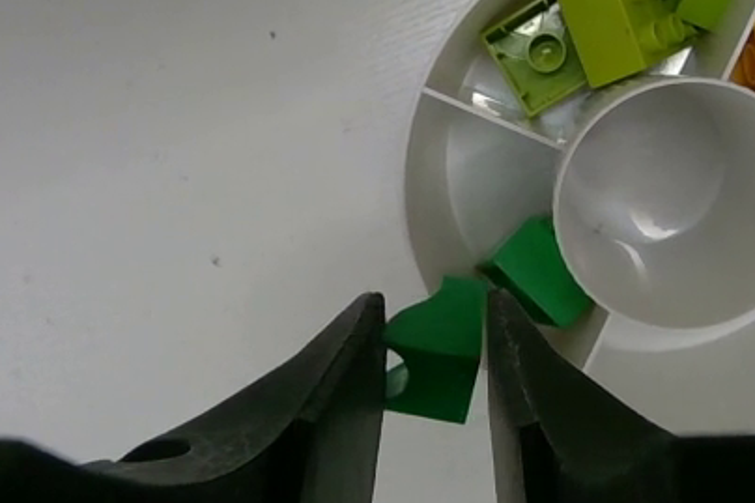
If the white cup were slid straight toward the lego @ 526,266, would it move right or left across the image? Left.
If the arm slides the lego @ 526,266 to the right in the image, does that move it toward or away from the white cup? Toward.
